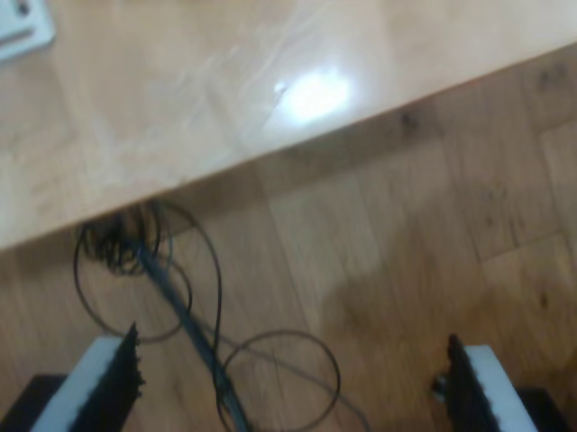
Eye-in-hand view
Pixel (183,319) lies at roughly one thousand one hundred forty-four millimetres from the camera.
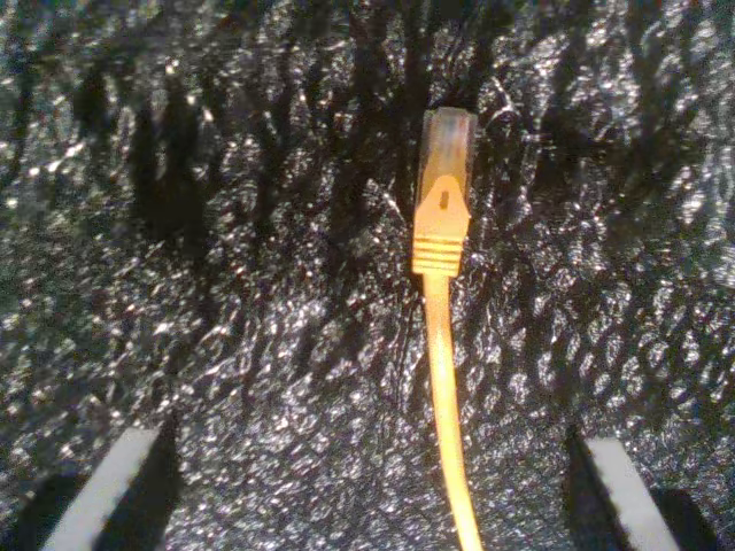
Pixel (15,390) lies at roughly one hundred ninety millimetres from the camera.
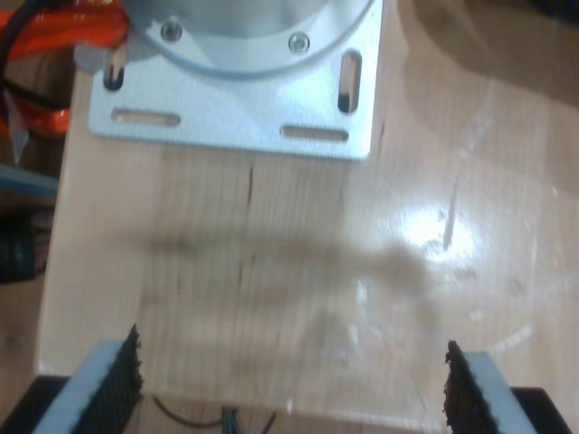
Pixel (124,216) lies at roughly two hundred fifty-nine millimetres from the camera.
